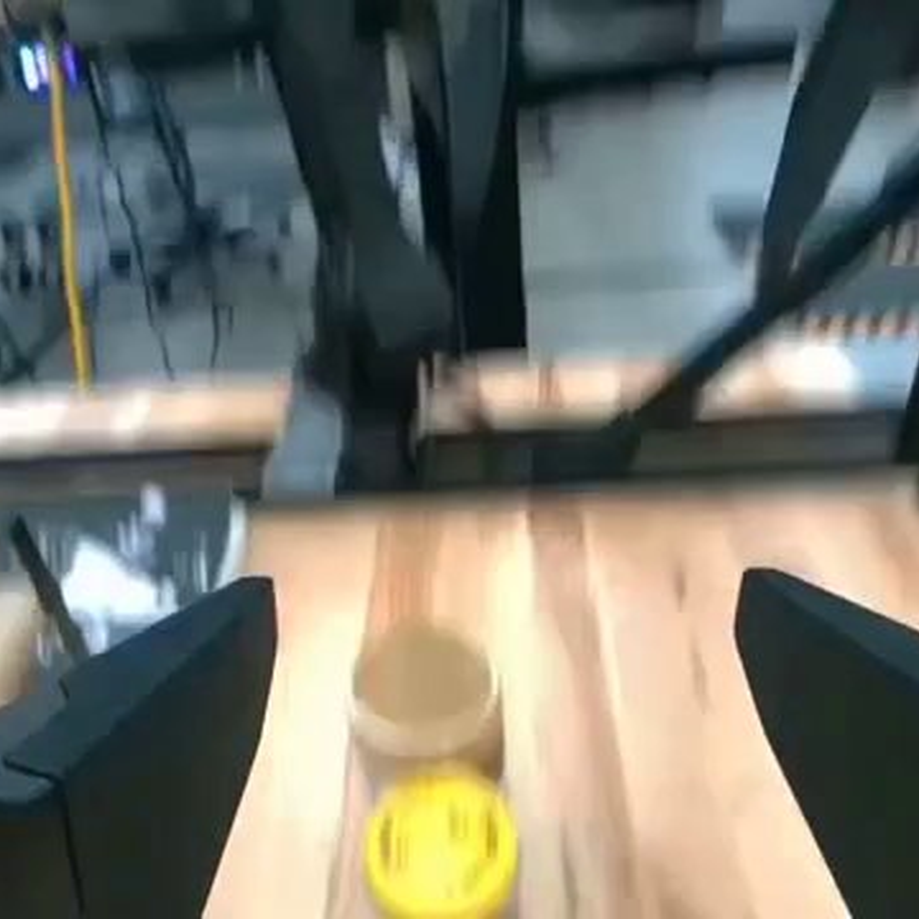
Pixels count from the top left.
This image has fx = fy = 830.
the lid located at column 440, row 846 observed depth (cm) = 25.3
the tan-lidded jar located at column 427, row 716 observed depth (cm) = 29.2
sideways and up-down TCP shift to the lid located at column 440, row 846 (cm; positive means right and down) = -1.1, 14.0
the tan-lidded jar located at column 427, row 716 L-R distance from jaws (cm; use signs: + is right) = -1.6
